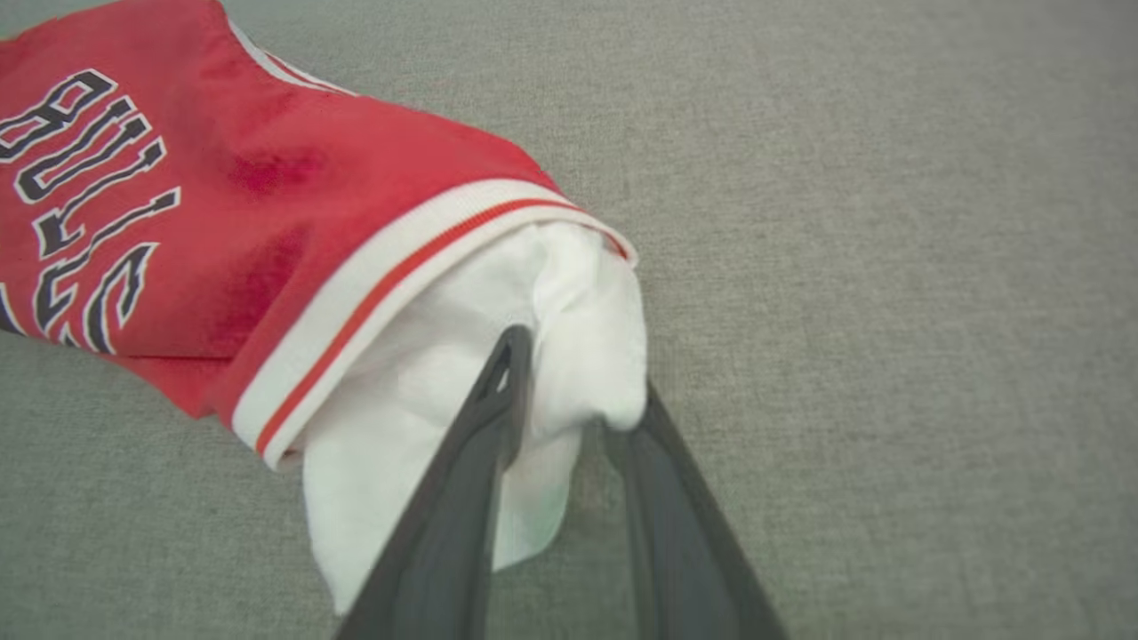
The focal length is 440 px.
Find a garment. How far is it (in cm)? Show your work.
Pixel: (243, 205)
Opposite edges: (192, 413), (346, 90)
Span in the image = √((346 − 192)² + (413 − 90)²) = 358 px
True span ≈ 10.9 cm
Depth = focal length × true span / span in the image = 440 × 10.9 / 358 = 13.4 cm
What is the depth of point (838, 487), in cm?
11.4
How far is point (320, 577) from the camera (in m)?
0.118
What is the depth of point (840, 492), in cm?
11.4
